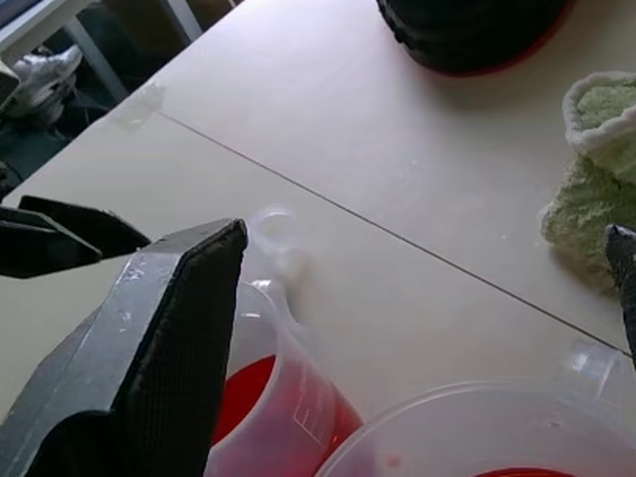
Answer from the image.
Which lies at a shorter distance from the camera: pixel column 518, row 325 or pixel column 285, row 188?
pixel column 518, row 325

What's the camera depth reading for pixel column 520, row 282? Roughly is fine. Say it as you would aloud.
thirty centimetres

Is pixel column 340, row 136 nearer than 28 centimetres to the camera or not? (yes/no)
no

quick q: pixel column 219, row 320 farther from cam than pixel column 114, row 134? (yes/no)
no

